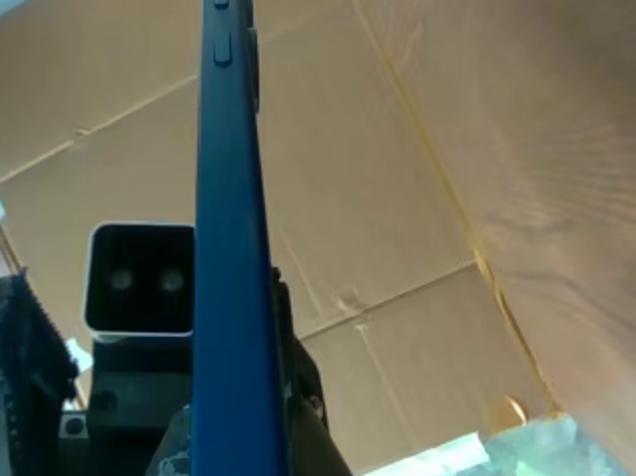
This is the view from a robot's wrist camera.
Tell me the distance from the camera to the point at (x=160, y=409). I need it in centimetres. Answer in JSON. -> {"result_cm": 19.1}
The point at (x=296, y=30) — depth (centimetres)? Answer in JSON. -> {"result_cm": 81.5}
Depth reading at the point at (x=473, y=335) (centimetres)? Answer in JSON. -> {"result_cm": 84.3}
